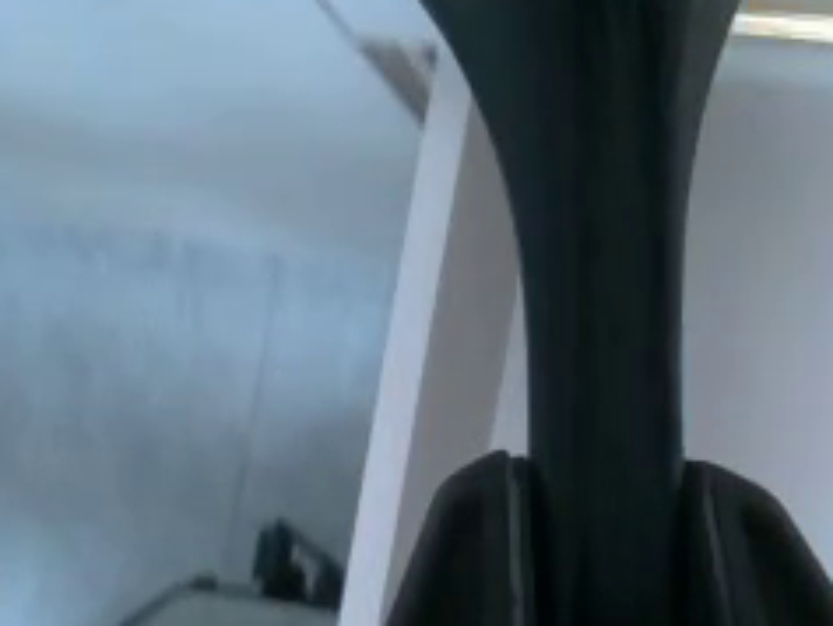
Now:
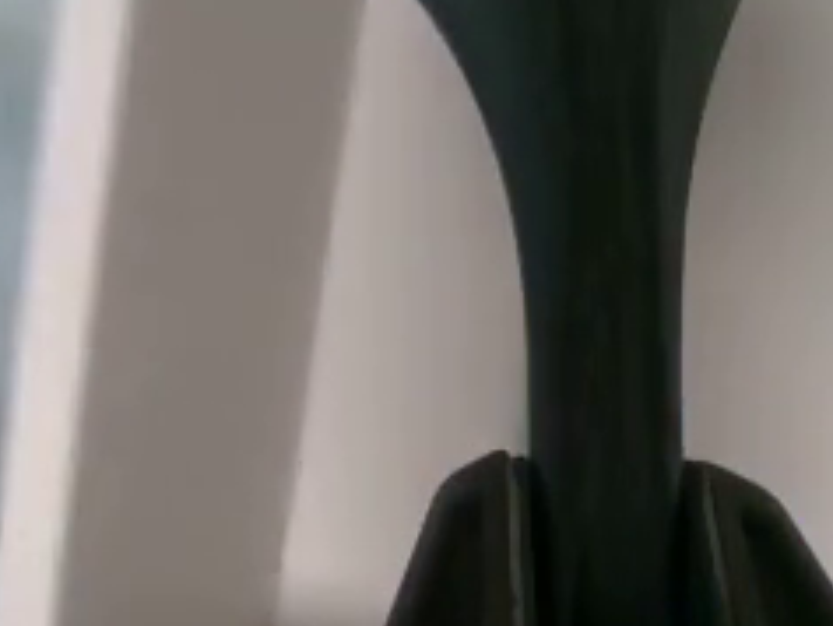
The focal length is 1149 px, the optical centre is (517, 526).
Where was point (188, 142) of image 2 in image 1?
[444, 349]
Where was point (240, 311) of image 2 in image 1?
[459, 441]
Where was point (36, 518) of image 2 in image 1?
[366, 563]
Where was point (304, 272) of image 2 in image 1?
[487, 414]
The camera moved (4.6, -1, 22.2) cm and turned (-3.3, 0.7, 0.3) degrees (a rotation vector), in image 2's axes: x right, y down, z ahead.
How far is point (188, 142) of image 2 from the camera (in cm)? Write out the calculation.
Match in image 1: (444, 349)
Lens distortion: small
Without the rotation = (444, 349) rotated by (3.3, -0.7, -0.3) degrees = (428, 281)
Disparity in x = 428 - 188 = 240 px
Pixels from centre = 428 - 517 = -89 px
Depth = (focal length × move right - pixels from centre × move ahead) / disparity = (1149 × 4.6 - (-89) × 22.2) / 240 = (5285.4 - (-1975.8)) / 240 = 7261.2 / 240 = 30.3 cm
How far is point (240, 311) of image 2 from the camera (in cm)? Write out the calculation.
Match in image 1: (459, 441)
Lens distortion: small
Without the rotation = (459, 441) rotated by (3.3, -0.7, -0.3) degrees = (444, 374)
Disparity in x = 444 - 240 = 204 px
Pixels from centre = 444 - 517 = -73 px
Depth = (focal length × move right - pixels from centre × move ahead) / disparity = (1149 × 4.6 - (-73) × 22.2) / 204 = (5285.4 - (-1620.6)) / 204 = 6906 / 204 = 33.9 cm
